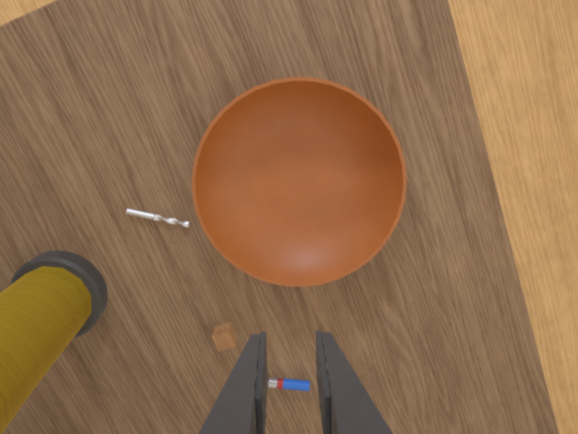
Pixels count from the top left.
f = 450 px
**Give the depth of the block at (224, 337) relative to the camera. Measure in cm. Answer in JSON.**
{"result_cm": 44.7}

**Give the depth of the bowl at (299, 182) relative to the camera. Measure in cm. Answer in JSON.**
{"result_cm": 41.7}

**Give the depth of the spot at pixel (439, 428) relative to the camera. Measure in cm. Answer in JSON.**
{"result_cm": 50.5}

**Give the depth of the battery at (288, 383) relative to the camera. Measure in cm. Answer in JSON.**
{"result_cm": 47.5}

